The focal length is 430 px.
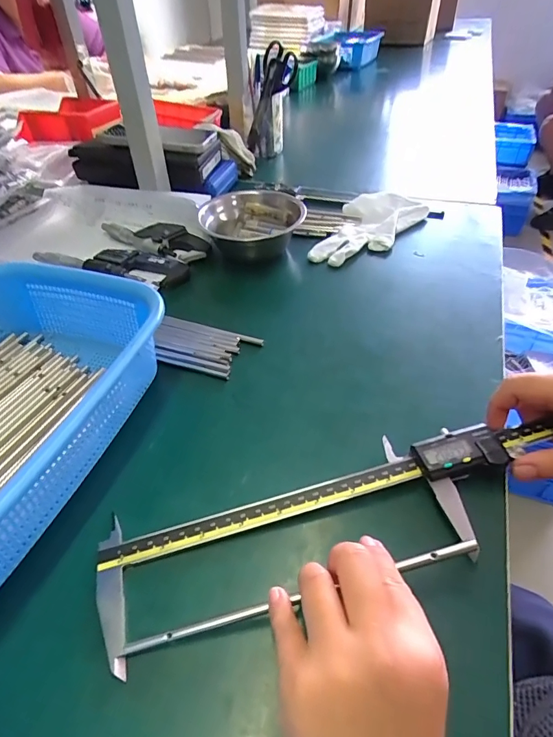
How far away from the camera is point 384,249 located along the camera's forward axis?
51.3 centimetres

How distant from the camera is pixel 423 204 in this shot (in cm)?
55.5

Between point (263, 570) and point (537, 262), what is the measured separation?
1572 mm

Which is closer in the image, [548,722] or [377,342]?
[548,722]

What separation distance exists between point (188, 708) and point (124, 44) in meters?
0.559

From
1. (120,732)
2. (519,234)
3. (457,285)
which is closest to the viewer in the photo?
(120,732)

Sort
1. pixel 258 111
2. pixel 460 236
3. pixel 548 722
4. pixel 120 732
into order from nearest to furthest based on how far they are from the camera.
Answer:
pixel 120 732 < pixel 548 722 < pixel 460 236 < pixel 258 111

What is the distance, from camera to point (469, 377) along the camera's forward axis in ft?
1.228

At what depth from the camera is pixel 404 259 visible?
499 mm

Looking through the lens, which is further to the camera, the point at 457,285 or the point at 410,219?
the point at 410,219

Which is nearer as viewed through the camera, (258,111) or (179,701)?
(179,701)

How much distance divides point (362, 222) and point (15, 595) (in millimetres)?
515

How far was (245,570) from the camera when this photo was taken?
0.263 meters

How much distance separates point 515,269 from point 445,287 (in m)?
1.215

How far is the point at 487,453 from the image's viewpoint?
0.287 meters

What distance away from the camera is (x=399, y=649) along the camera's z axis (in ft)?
0.572

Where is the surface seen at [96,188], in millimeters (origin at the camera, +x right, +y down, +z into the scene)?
(-251, -250, 597)

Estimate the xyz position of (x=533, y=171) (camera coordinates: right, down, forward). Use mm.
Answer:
(1146, -878, 1910)

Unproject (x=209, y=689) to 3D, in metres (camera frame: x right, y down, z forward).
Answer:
(-0.035, 0.166, 0.222)

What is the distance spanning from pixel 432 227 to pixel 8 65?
110.1 cm

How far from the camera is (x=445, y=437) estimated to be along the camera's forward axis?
0.982 feet

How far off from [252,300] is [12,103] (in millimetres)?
804

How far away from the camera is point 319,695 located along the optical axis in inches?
6.56
